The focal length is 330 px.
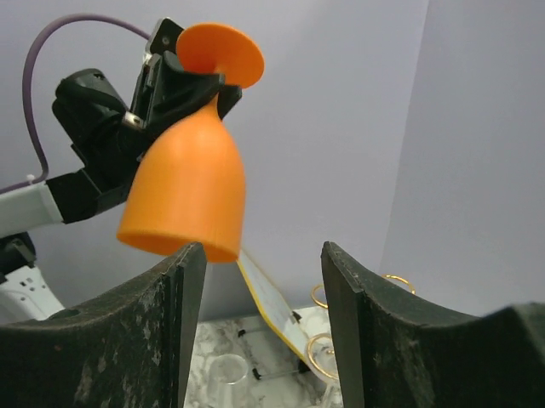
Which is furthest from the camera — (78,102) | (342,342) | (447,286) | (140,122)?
(447,286)

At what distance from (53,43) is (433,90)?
824 millimetres

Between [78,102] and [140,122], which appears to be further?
[78,102]

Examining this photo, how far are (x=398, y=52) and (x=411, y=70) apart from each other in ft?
0.220

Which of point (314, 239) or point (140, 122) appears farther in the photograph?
point (314, 239)

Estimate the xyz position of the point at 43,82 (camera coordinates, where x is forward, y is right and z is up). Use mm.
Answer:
(602, -424, 226)

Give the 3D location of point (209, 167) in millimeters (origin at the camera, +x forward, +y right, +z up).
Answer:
(215, -42, 25)

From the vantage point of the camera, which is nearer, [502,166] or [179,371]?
[179,371]

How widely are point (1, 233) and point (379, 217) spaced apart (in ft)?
2.889

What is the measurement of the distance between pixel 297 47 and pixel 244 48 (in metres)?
0.539

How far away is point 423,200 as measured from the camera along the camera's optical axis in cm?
88.8

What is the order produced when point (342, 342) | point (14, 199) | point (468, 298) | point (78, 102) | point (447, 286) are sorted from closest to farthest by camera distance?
point (342, 342) < point (78, 102) < point (14, 199) < point (468, 298) < point (447, 286)

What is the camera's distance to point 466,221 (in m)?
0.770

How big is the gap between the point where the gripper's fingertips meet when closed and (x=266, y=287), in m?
0.646

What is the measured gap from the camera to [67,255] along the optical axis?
2.362ft

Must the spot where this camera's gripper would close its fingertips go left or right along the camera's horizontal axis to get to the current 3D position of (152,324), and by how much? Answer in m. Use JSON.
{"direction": "left", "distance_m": 0.026}

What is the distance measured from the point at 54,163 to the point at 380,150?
2.546 feet

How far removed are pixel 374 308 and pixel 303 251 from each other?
87.6 centimetres

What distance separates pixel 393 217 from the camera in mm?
1000

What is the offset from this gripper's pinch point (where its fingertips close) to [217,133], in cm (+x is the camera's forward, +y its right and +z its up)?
(8.7, -3.5, 7.1)

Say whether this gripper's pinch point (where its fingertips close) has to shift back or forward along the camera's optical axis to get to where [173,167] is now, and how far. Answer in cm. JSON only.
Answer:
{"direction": "forward", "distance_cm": 6.0}

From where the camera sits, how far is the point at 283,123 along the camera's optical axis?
0.790 metres

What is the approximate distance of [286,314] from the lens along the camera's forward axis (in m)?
0.786

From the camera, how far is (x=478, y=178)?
73.0 cm

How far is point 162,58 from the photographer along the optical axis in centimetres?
30.7

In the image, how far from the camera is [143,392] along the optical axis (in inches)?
3.16

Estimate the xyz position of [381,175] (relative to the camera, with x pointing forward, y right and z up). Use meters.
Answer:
(0.949, 0.301, 0.088)
